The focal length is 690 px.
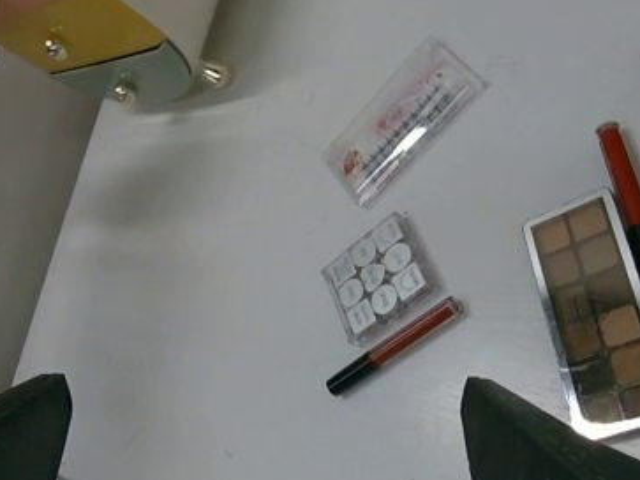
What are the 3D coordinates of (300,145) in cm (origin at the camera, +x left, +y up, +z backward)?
(1.7, 7.6, -57.9)

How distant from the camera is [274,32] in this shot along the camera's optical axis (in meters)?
0.661

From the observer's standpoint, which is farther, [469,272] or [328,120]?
[328,120]

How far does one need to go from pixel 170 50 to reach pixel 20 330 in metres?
0.441

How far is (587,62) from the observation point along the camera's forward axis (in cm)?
42.9

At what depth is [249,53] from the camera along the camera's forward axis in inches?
26.58

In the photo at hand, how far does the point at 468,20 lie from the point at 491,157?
0.116m

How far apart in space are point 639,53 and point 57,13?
44.4 cm

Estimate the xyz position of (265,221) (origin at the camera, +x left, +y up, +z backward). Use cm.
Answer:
(4.6, 1.4, -57.7)

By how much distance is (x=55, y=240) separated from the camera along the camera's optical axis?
880 mm

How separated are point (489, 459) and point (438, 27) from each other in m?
0.442

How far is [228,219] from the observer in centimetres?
61.0

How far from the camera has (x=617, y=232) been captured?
14.76 inches

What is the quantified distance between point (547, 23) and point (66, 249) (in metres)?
0.577

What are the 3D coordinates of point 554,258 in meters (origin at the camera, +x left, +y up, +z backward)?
(-0.131, -0.011, -0.393)

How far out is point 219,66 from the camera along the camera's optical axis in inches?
26.13

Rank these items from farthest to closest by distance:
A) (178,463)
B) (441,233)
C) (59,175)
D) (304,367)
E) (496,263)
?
(59,175), (178,463), (304,367), (441,233), (496,263)

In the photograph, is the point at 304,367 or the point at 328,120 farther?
the point at 328,120

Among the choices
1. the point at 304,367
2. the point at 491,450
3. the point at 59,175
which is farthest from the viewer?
the point at 59,175

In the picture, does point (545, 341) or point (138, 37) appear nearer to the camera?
point (545, 341)

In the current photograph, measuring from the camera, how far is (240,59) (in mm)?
685

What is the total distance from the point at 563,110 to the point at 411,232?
0.119 metres

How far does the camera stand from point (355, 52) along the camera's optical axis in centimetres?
57.4
